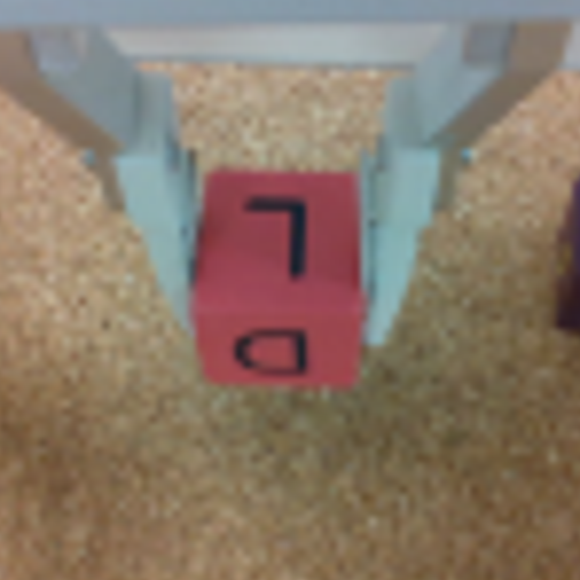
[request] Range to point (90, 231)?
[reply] The distance from the camera to point (90, 231) is 292 millimetres.
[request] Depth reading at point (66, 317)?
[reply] The camera is separated from point (66, 317) by 277 millimetres.
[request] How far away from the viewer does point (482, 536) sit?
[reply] The z-distance from the camera to point (482, 536) is 230 millimetres.
